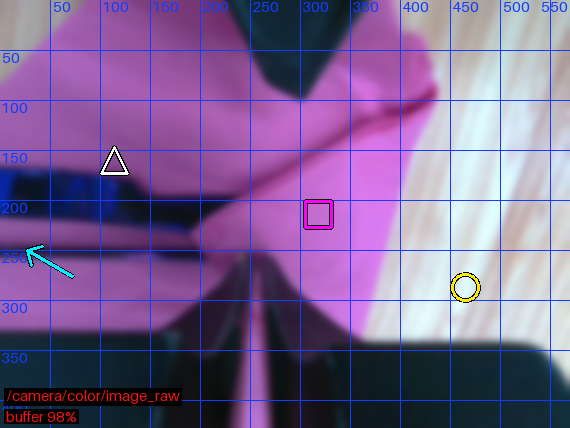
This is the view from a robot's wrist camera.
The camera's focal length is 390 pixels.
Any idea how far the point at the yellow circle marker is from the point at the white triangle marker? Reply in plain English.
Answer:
Straight-line distance, the point at the yellow circle marker to the point at the white triangle marker: 6.2 inches.
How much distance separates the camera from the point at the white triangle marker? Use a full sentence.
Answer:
The point at the white triangle marker appears at a camera distance of 5.5 inches.
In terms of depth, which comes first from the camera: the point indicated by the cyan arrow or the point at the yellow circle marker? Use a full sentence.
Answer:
Depth-wise, of the point indicated by the cyan arrow and the point at the yellow circle marker, the nearer is the point indicated by the cyan arrow.
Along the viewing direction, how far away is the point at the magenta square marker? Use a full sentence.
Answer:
The camera sees the point at the magenta square marker at a depth of 6.1 inches.
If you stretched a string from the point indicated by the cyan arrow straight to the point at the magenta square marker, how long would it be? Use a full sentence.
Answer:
A straight line from the point indicated by the cyan arrow to the point at the magenta square marker would be 4.5 inches long.
